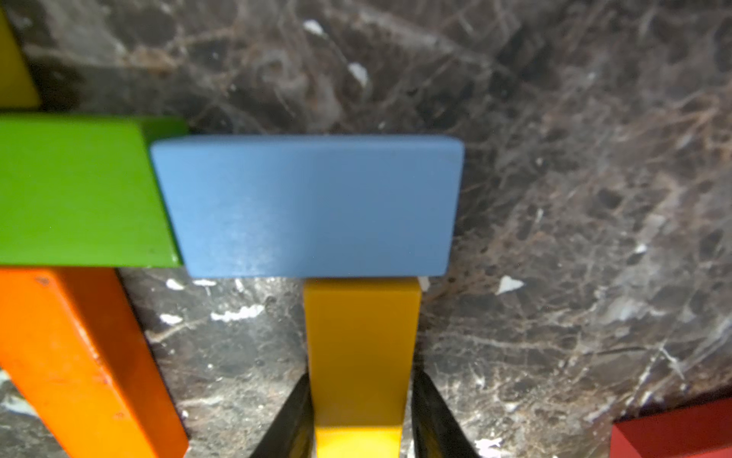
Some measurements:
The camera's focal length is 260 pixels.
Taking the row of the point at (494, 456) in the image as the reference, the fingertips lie above it.
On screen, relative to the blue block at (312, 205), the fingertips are lower.
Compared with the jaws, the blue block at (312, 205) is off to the left.
